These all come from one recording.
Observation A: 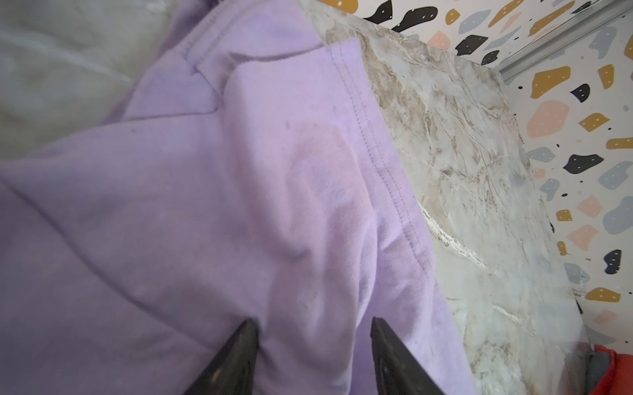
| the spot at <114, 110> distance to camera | 85 millimetres |
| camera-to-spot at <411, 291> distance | 132 millimetres |
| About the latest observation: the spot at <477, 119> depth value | 292 millimetres |
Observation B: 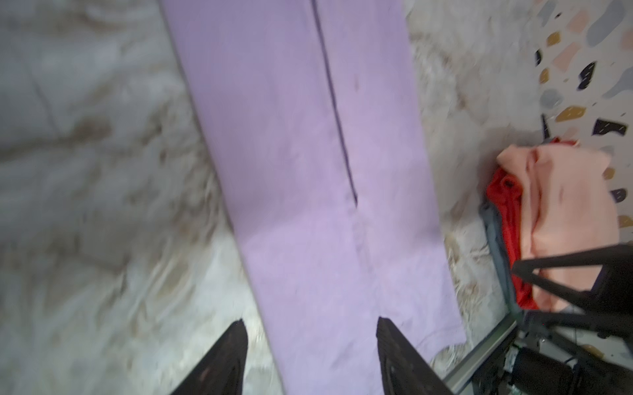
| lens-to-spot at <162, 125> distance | 147 millimetres |
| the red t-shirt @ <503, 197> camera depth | 308 millimetres |
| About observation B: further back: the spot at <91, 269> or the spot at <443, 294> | the spot at <443, 294> |
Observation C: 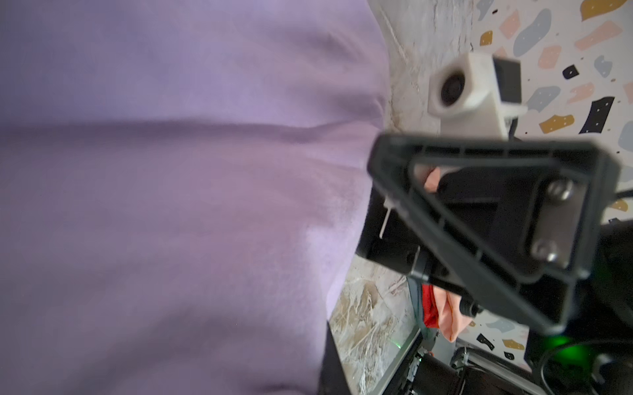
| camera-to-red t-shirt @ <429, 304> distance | 334 millimetres |
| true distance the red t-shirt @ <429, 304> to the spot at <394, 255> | 241 millimetres |
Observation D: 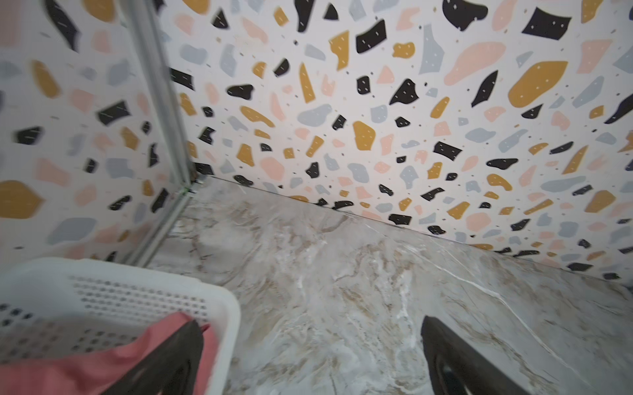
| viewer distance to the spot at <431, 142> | 409 millimetres |
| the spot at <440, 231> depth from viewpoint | 568 millimetres |
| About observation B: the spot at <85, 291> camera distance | 130 millimetres |
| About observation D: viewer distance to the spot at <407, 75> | 339 millimetres |
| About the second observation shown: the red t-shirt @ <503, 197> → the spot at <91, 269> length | 438 millimetres |
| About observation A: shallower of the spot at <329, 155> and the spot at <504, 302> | the spot at <329, 155> |
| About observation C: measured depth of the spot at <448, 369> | 357 millimetres |
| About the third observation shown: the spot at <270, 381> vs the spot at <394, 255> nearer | the spot at <270, 381> |
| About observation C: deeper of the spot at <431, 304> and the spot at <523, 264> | the spot at <431, 304> |
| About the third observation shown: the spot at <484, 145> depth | 75 millimetres |
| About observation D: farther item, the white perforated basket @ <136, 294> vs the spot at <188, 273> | the spot at <188, 273> |
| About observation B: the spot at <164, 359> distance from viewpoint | 148 millimetres |
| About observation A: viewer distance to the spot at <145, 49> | 95 millimetres |
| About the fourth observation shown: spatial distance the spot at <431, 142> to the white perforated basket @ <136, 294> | 509 millimetres |
